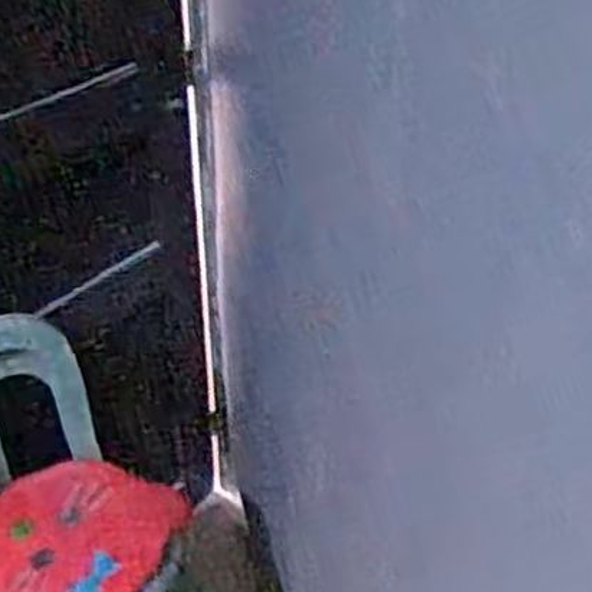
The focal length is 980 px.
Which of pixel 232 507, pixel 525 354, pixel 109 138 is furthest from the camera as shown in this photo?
pixel 232 507

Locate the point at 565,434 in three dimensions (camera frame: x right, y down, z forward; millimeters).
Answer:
(617, 318, 2193)

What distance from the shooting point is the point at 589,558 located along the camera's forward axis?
6.441ft

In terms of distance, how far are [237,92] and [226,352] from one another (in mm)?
698

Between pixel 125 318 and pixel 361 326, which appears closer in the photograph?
pixel 125 318

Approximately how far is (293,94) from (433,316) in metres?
0.638

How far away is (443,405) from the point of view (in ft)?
7.443

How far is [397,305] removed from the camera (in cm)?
237.9

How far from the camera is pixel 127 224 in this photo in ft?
6.317

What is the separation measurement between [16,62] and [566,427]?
4.615 feet

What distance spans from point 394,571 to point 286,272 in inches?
29.64

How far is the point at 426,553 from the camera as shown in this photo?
2.115 m

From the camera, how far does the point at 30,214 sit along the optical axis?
178.5 centimetres

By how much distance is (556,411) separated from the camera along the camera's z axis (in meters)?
2.197

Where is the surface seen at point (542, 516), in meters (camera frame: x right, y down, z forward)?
(0.534, 0.479, 2.081)

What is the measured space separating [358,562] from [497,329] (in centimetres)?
64.3

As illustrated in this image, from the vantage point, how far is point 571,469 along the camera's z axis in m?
2.124

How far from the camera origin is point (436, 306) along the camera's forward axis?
236.0 centimetres

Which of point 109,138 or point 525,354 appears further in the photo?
point 525,354

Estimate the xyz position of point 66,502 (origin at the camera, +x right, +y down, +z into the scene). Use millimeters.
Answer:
(-411, 372, 1804)

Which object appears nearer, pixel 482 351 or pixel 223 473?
pixel 482 351

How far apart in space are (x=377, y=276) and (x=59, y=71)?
0.896 metres

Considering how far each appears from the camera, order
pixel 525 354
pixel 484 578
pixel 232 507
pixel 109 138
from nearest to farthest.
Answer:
pixel 109 138, pixel 484 578, pixel 525 354, pixel 232 507
